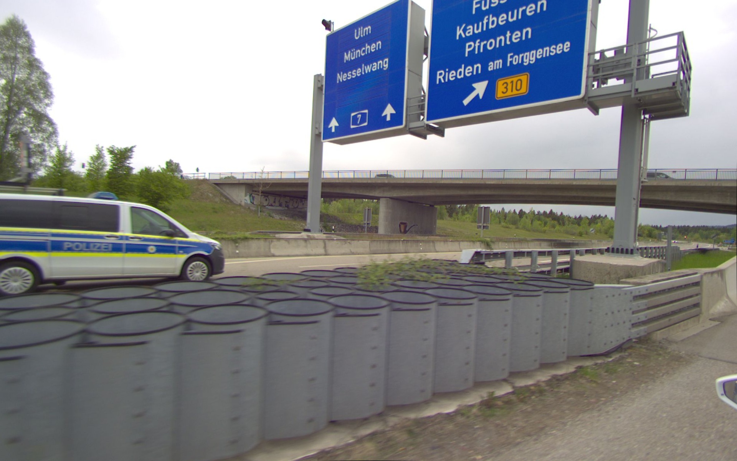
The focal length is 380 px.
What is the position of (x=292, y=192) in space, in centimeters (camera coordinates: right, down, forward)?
(-1381, -678, 6593)

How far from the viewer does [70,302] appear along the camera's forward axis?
6961 millimetres

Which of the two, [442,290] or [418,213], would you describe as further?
[418,213]

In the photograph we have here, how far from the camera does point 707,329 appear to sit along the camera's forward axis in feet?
19.6

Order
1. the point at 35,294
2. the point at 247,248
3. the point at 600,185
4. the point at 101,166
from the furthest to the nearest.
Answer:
the point at 101,166, the point at 600,185, the point at 247,248, the point at 35,294

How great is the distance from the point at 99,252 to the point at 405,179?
44303mm

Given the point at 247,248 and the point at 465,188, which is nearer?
the point at 247,248

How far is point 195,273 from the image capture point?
9.02 meters

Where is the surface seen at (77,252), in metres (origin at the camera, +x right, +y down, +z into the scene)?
(-5.79, 0.37, 7.45)

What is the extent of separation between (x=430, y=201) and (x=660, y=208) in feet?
99.8

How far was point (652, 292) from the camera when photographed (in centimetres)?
530

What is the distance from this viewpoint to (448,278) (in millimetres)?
4681

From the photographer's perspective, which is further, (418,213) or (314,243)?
(418,213)

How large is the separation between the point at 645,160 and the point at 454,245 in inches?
758

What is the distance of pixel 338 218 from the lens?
7195 centimetres

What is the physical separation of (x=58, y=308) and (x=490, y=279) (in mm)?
7230

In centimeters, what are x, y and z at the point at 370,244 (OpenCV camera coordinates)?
(-3, 68, 2355)

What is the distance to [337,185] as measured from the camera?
5631cm

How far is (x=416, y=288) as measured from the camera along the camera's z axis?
13.7 feet

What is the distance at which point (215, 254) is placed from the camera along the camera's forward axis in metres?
9.32

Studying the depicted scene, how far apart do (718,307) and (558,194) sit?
41571mm

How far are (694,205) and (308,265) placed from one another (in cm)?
4974

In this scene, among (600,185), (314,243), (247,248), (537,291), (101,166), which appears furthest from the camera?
(101,166)
